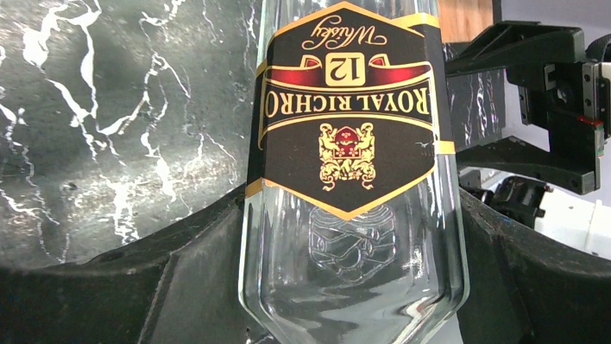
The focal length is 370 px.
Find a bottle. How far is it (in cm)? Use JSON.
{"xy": [354, 266], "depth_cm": 9.5}
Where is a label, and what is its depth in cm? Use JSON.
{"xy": [351, 132], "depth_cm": 10.4}
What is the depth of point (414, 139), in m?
0.10
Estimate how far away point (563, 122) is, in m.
0.30
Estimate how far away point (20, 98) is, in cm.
22.6
